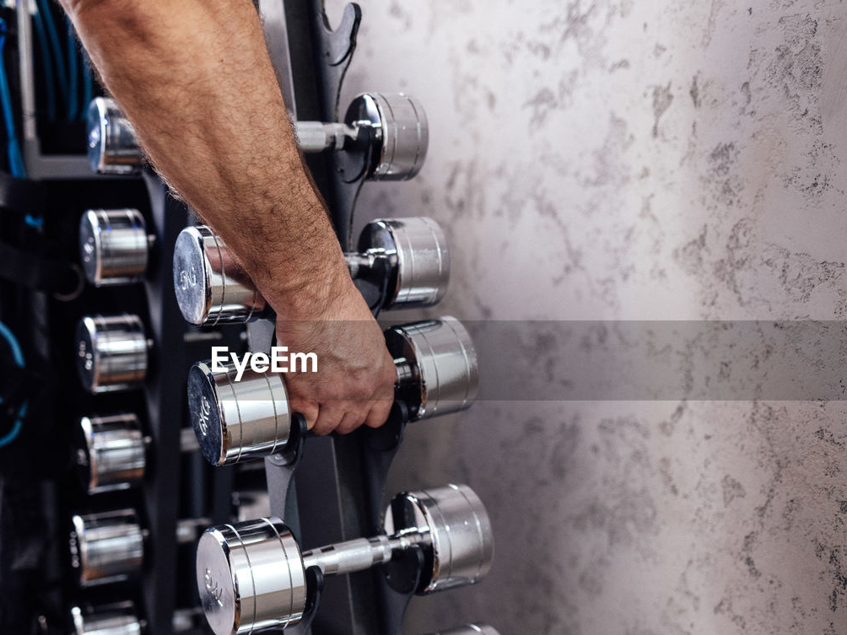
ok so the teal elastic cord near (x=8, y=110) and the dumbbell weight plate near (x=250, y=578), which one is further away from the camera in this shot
teal elastic cord
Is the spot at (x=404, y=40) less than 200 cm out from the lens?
yes
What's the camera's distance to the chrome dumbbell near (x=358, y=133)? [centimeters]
88.2
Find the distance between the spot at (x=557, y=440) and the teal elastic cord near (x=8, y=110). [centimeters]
57.0
